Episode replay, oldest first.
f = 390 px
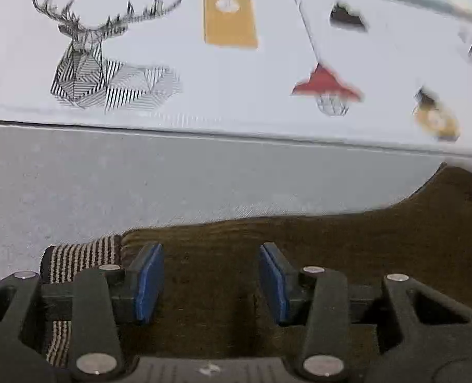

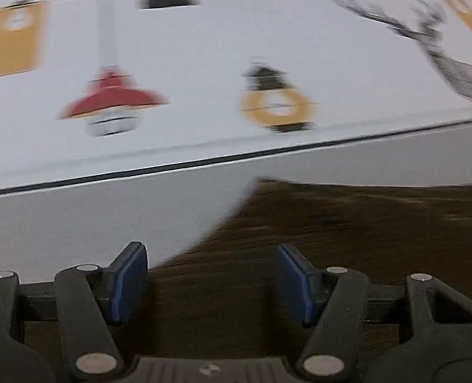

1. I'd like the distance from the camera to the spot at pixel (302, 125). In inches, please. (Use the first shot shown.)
14.0 inches.
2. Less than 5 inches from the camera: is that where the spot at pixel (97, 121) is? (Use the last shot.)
No.
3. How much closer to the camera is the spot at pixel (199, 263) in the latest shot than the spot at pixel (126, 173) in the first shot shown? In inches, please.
3.3 inches.
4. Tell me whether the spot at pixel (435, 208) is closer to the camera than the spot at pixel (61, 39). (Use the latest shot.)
Yes.
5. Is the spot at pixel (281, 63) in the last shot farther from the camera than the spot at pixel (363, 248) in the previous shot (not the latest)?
Yes.
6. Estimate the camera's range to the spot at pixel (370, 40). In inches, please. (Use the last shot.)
15.4 inches.
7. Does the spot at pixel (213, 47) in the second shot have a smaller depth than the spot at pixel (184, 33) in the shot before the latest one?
Yes.
